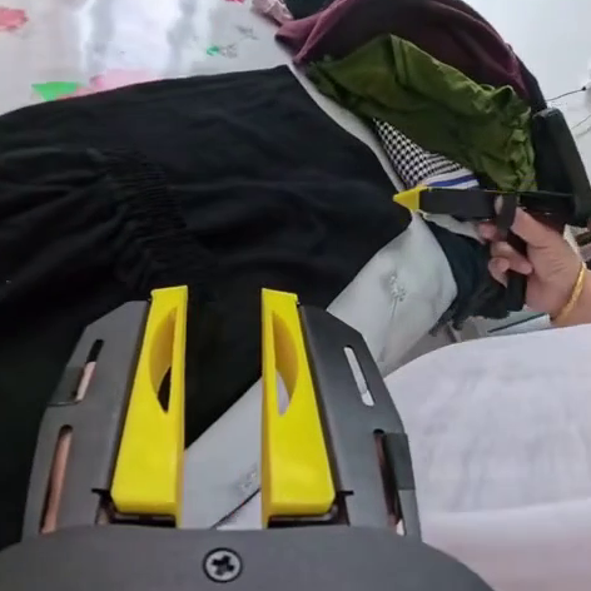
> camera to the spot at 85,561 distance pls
0.040 m
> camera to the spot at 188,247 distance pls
0.295 m
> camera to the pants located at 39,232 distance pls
0.204 m
